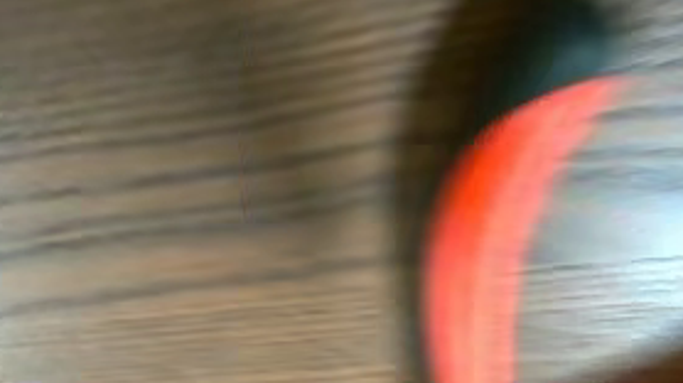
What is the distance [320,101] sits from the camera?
0.352 ft

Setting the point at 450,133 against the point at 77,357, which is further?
the point at 77,357

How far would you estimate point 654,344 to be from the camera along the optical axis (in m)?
0.120

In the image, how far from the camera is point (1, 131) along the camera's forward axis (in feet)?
0.369

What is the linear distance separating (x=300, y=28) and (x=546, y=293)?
5.1 cm

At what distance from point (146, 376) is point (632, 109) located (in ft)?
0.276

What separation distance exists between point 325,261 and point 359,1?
0.126ft

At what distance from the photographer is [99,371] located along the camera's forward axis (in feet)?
0.431

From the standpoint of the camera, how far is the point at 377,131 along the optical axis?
0.109 m

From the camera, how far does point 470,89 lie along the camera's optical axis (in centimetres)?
10.5

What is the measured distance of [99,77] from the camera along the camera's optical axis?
0.108 meters

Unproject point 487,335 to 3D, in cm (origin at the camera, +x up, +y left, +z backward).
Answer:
(-2.0, -2.0, -11.5)

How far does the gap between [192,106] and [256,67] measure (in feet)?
0.035

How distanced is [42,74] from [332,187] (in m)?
0.044

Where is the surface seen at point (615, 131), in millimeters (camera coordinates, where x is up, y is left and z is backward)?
(8, -34, -107)

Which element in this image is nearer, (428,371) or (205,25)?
(205,25)

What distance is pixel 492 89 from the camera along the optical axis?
105mm

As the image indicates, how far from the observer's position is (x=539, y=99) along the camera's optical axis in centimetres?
10.3

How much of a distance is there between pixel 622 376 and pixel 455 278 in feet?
0.105

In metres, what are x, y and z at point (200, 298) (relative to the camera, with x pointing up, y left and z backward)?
(-0.017, 0.022, -0.123)
